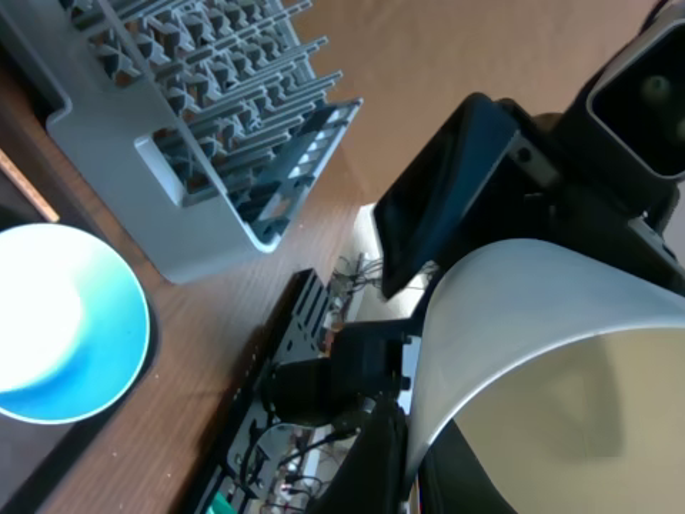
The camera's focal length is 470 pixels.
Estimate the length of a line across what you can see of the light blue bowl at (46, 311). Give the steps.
Physical span ≈ 11.7 cm
Edges: (46, 224), (46, 423)
Span in pixels = 423 − 224 = 199 px
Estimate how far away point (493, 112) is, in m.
0.156
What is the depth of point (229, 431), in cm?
43.3
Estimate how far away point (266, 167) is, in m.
0.582
